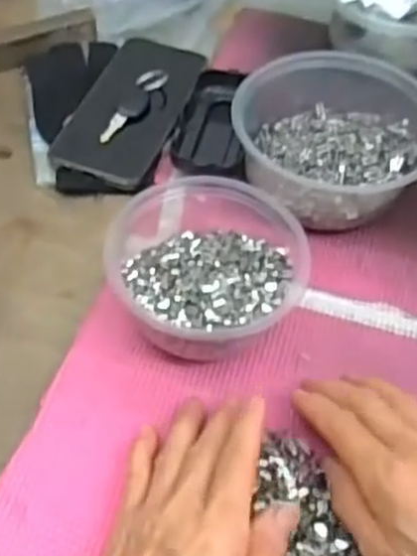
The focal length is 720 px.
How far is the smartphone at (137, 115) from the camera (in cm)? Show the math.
Edges: (158, 43), (94, 177)
Physical size parallel to the image plane: about 11.8 cm
Size in the image = sqrt((158 - 94)^2 + (177 - 43)^2) = 148 px
Depth = focal length * physical size / size in the image = 720 * 11.8 / 148 = 57.4 cm
